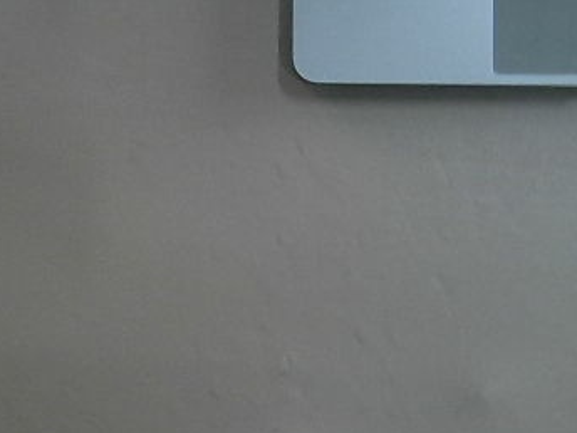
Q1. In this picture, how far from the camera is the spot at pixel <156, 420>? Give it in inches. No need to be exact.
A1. 13 in

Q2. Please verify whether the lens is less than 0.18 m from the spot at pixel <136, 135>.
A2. no

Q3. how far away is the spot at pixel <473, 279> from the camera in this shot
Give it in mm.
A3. 349 mm

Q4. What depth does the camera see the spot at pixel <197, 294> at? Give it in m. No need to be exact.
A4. 0.33 m

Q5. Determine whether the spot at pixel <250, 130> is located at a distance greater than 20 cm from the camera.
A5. yes

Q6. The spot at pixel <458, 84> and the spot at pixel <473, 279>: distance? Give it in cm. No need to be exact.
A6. 8 cm

